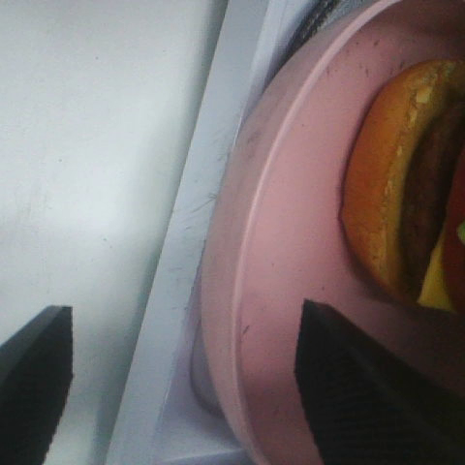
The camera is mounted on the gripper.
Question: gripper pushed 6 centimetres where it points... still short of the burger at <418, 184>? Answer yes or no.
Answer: Yes.

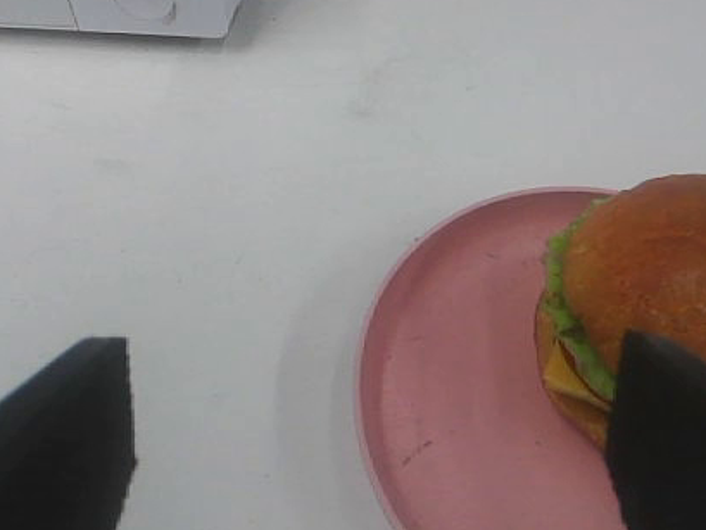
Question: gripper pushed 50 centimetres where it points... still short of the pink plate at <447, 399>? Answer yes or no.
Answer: No.

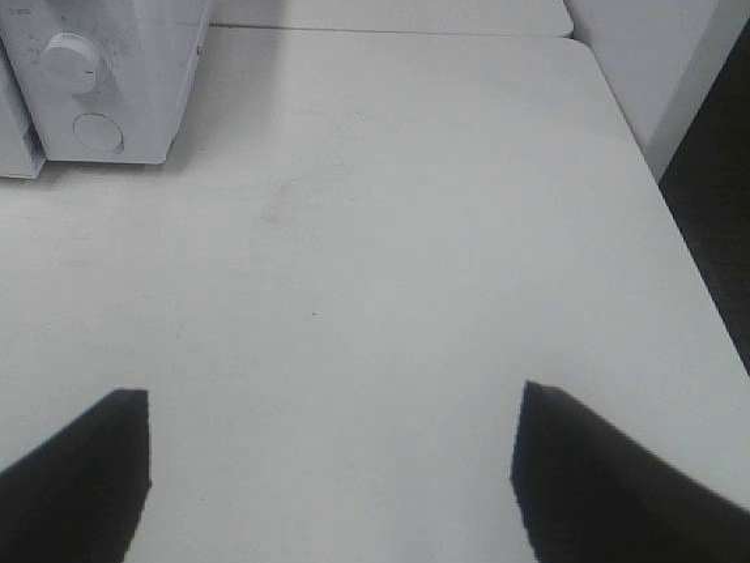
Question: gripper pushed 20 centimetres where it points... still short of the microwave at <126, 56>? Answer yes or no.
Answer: Yes.

